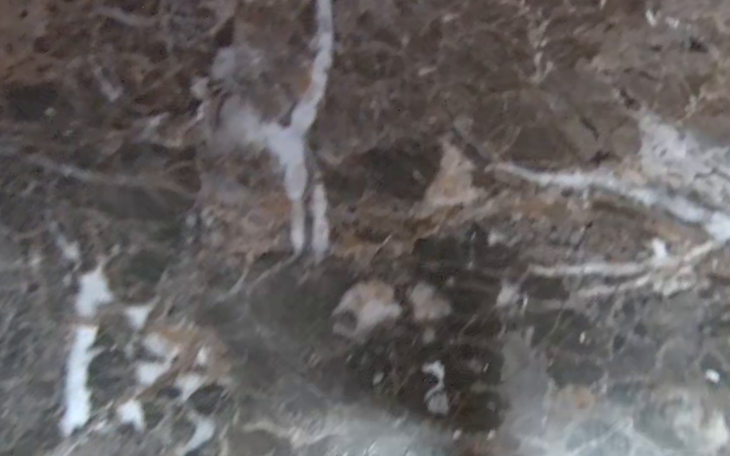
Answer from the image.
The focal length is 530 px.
[request] farther from camera: pixel (576, 434) or pixel (43, 334)?
[reply] Pixel (43, 334).
[request] Find the distance between pixel (537, 228) and pixel (123, 290). In inches, please. No need to be exact.
[reply] 4in.
[request] For this image, determine the depth of pixel (74, 404). In inches, please. No need to be exact.
[reply] 6in.
